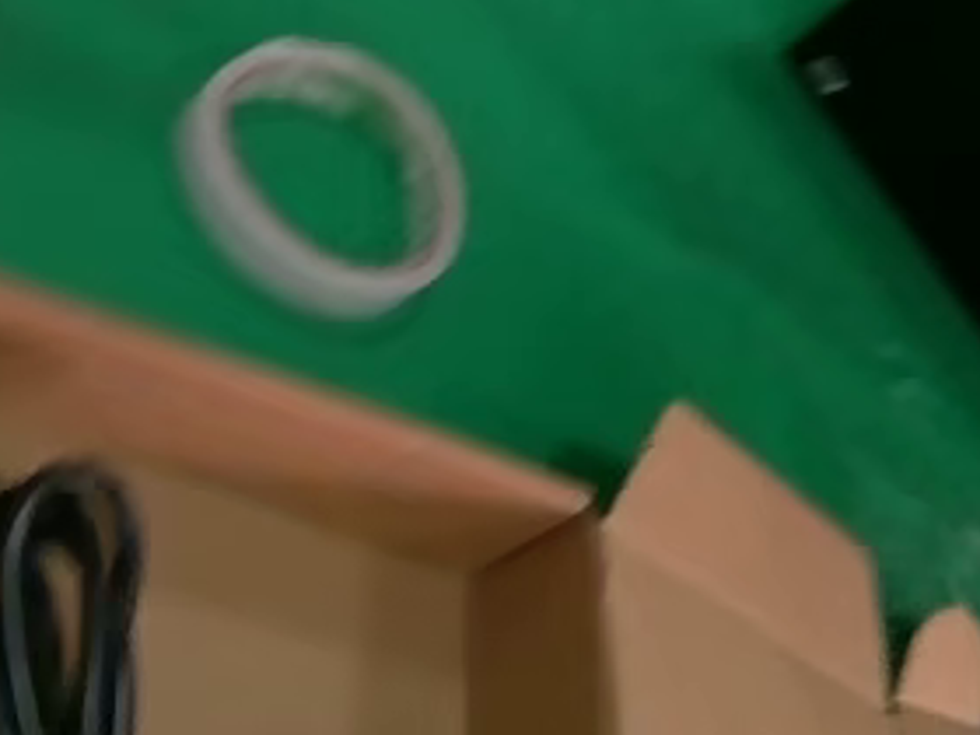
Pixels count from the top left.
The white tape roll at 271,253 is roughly nine centimetres across.
